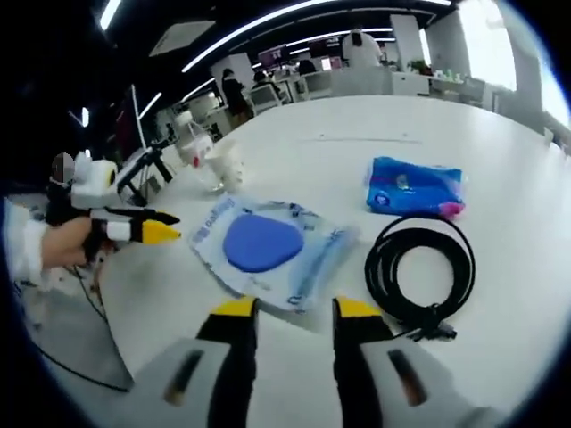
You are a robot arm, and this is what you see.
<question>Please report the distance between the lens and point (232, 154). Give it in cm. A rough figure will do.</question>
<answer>29cm.</answer>
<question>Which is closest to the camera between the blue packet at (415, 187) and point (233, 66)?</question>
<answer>The blue packet at (415, 187).</answer>
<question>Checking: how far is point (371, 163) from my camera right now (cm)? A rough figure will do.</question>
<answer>28cm.</answer>
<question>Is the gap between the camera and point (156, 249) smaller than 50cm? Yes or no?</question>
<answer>Yes.</answer>
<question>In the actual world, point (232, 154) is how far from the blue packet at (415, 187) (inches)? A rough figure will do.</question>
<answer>11in.</answer>
